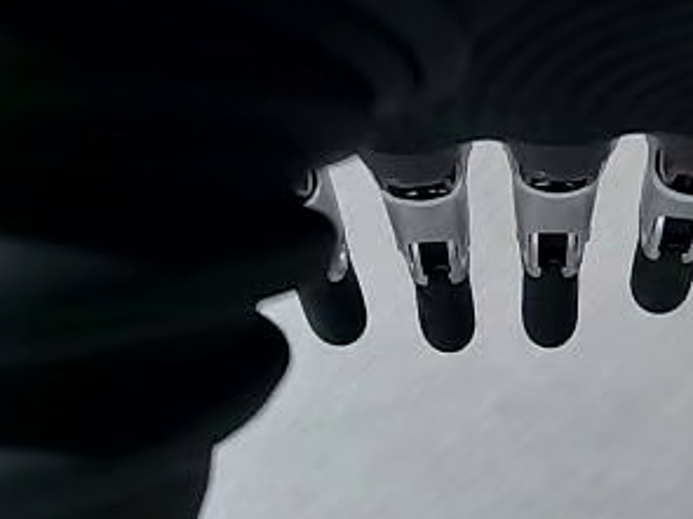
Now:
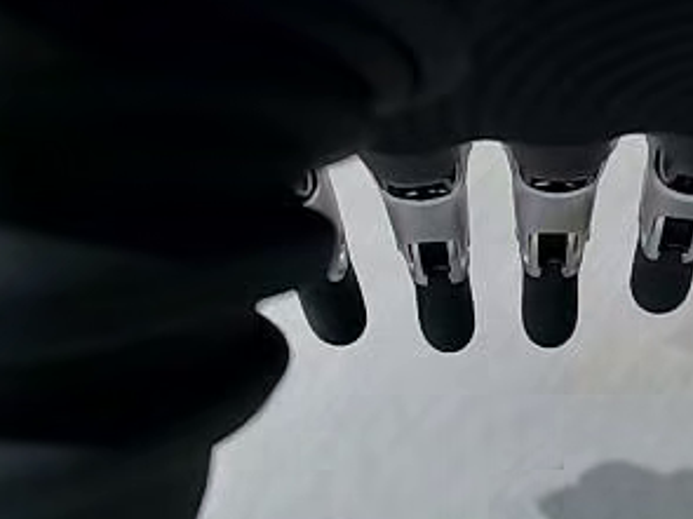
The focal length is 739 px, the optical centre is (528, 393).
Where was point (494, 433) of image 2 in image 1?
out of view
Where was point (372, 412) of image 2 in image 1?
[356, 513]
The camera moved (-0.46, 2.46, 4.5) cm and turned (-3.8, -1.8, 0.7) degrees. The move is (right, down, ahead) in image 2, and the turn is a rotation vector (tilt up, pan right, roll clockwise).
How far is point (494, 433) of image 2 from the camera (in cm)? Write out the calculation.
In image 1: out of view, so can't triangulate
Depth by eye ~ 29.2 cm
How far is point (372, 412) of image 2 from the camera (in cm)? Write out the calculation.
In image 1: (356, 513)
Lens distortion: small
With the camera's turn undone = (356, 513) rotated by (3.8, 1.8, -0.7) degrees = (383, 464)
Shift in y = 464 - 412 = 52 px
Pixels from centre = 464 - 393 = 71 px
Depth = (focal length * move down - pixels from centre * move ahead) / shift = (739 * 2.46 - 71 * 4.5) / 52 = (1817.94 - 319.5) / 52 = 1498.44 / 52 = 28.8 cm
